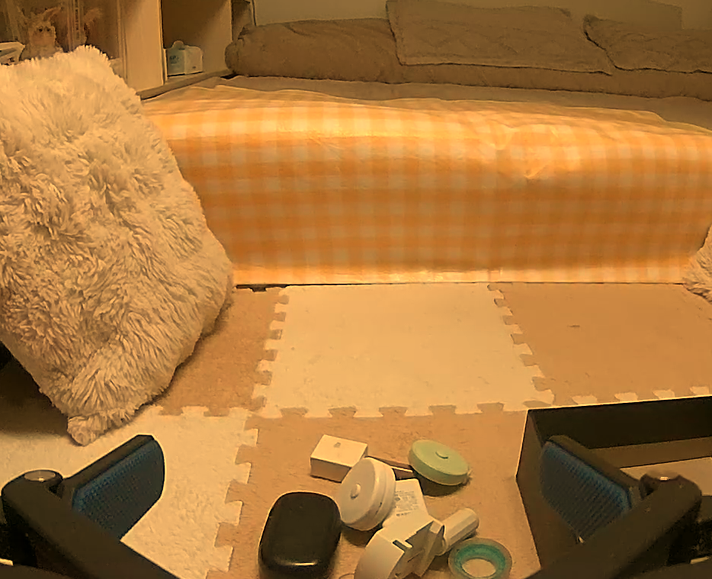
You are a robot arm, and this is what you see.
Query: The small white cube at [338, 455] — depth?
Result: about 17.5 in
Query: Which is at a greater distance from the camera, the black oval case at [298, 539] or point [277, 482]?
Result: point [277, 482]
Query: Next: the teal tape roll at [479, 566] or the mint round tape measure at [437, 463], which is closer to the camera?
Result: the teal tape roll
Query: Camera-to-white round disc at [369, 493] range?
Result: about 14.8 in
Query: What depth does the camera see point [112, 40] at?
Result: about 39.4 in
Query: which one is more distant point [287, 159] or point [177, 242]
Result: point [287, 159]
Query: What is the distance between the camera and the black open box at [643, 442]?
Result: about 16.4 in
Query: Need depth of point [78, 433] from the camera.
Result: about 18.6 in
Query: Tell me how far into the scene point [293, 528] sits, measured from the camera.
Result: about 14.0 in
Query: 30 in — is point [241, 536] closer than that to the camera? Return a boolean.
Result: true
